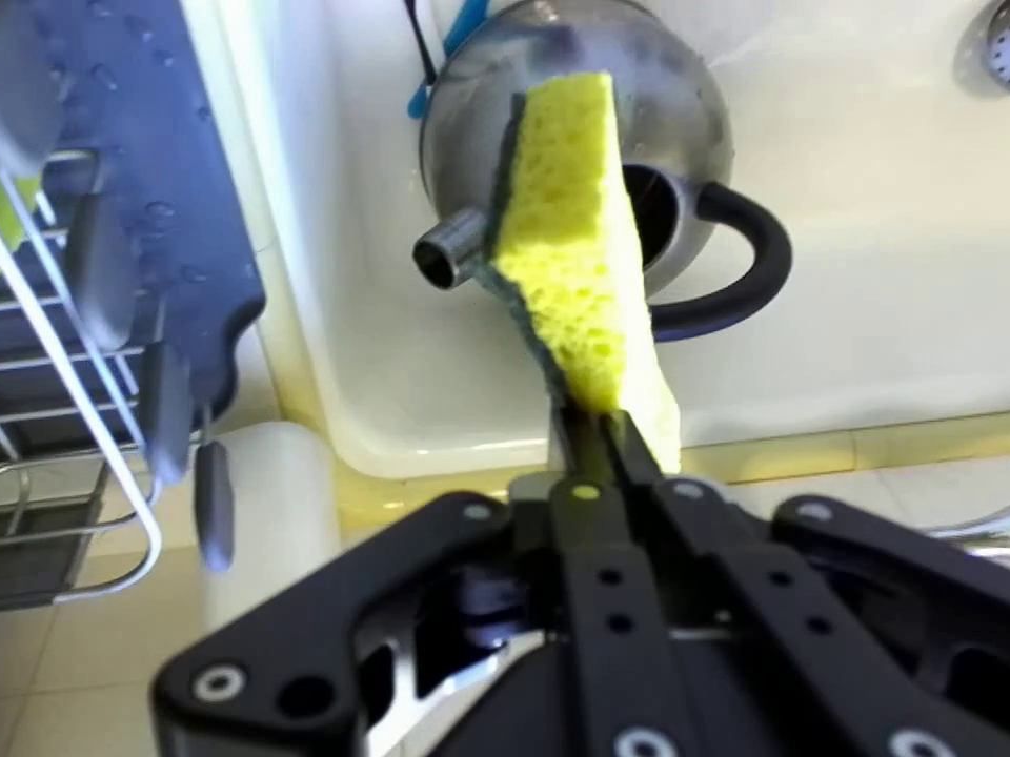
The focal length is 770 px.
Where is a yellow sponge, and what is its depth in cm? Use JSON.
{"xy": [567, 231], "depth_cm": 13.7}
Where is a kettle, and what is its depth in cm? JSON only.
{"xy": [485, 94], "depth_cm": 44.8}
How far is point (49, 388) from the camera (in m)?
0.363
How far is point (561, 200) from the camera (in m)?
0.143
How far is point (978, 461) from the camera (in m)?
0.519
